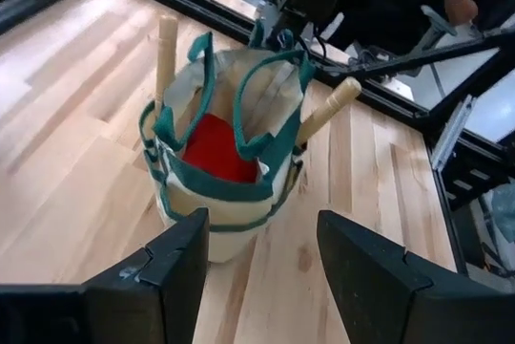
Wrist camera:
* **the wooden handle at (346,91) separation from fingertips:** 0.220 metres
